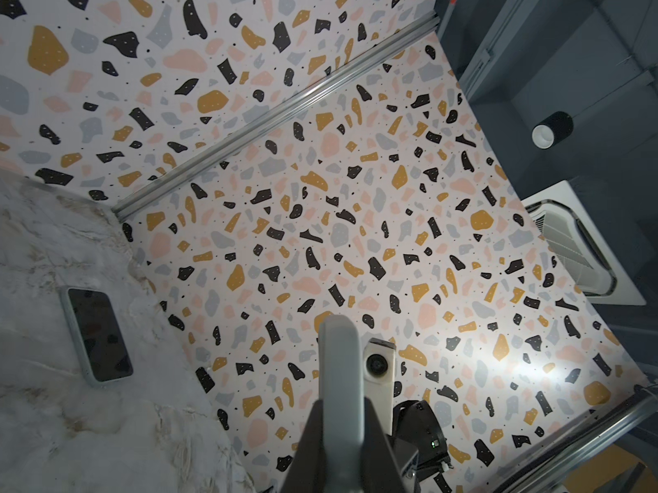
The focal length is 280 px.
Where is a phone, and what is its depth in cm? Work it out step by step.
Location: (96, 334)
Edge pixels: (83, 288), (110, 381)
Size in pixels = sqrt((110 - 83)^2 + (381 - 288)^2) = 97 px
Real size: about 14.9 cm
Depth = focal length * real size / size in pixels = 280 * 14.9 / 97 = 43.0 cm
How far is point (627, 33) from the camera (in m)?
1.838
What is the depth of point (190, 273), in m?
0.703
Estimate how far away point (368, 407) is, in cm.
8.8
